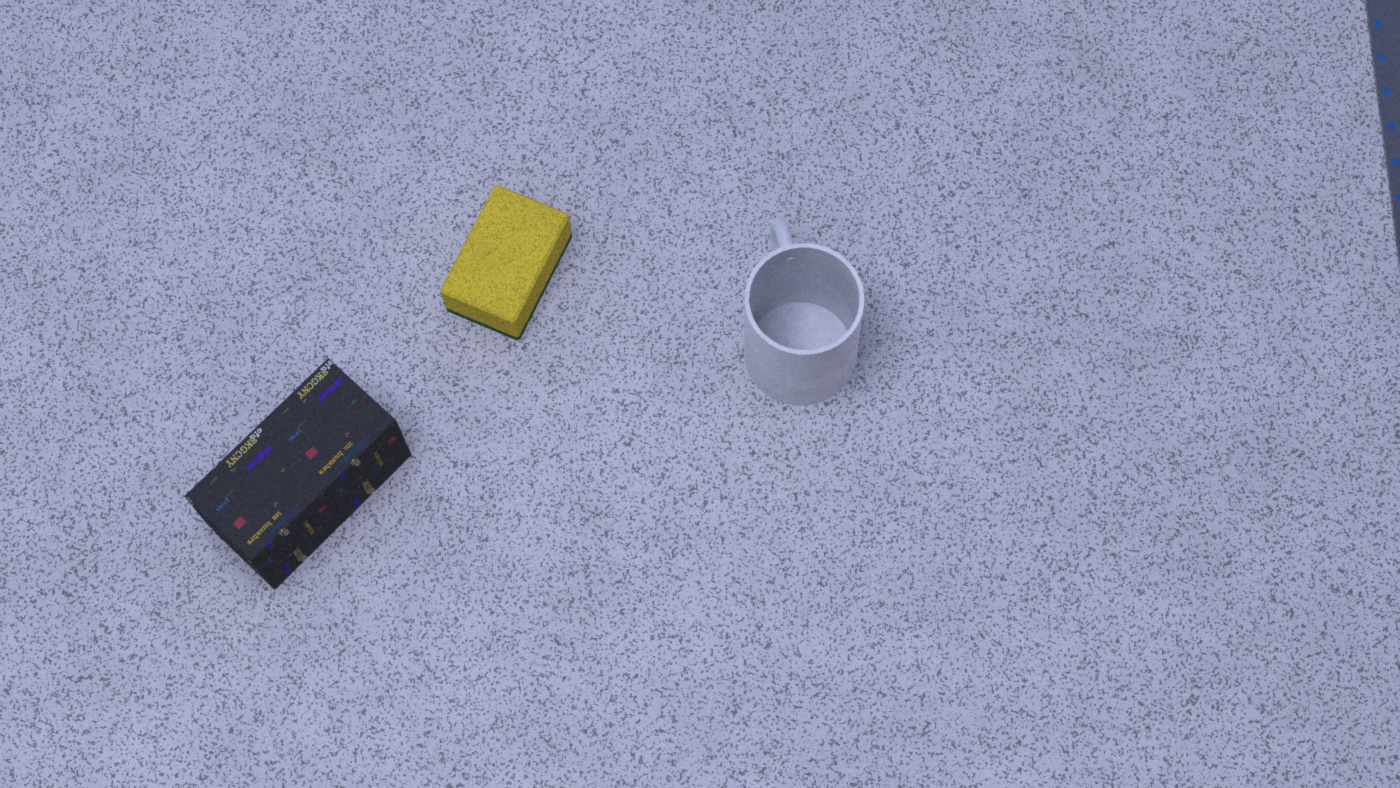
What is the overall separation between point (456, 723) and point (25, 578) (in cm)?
30.9

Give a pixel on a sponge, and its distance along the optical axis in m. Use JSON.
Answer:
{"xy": [506, 262], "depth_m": 1.526}

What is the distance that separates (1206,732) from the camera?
145.0 centimetres

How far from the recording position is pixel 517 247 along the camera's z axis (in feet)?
5.019

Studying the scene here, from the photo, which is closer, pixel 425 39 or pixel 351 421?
pixel 351 421

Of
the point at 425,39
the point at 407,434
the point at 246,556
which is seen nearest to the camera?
the point at 246,556

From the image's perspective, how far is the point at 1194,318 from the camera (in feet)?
5.069

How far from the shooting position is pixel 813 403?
5.009ft

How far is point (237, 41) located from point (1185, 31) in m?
0.689

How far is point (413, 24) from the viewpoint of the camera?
1.630m

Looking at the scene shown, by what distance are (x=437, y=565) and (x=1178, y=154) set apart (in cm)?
59.6

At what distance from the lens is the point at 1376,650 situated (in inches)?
57.72

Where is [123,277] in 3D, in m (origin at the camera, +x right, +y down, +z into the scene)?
(-0.405, -0.082, 1.568)

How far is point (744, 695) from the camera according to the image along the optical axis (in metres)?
1.463

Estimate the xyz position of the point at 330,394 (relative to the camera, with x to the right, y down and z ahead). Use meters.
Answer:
(-0.241, 0.000, 1.455)

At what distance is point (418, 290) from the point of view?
156.1cm

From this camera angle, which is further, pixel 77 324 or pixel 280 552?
pixel 77 324

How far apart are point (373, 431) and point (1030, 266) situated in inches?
18.53
